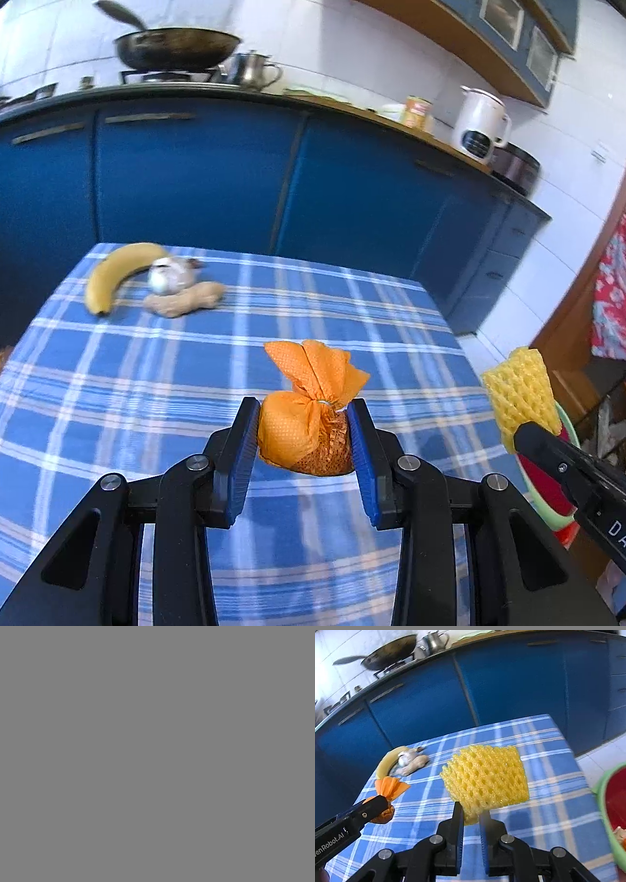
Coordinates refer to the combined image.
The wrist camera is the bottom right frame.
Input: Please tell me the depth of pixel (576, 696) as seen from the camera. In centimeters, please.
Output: The depth is 69.2 centimeters.
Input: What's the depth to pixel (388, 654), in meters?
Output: Maybe 0.589 meters.
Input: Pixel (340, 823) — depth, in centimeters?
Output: Somewhere near 8.8 centimeters.
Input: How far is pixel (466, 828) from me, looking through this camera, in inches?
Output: I'd say 9.3 inches.
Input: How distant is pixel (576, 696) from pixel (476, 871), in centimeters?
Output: Somewhere around 87.3 centimeters.
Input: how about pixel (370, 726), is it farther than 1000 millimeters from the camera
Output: no
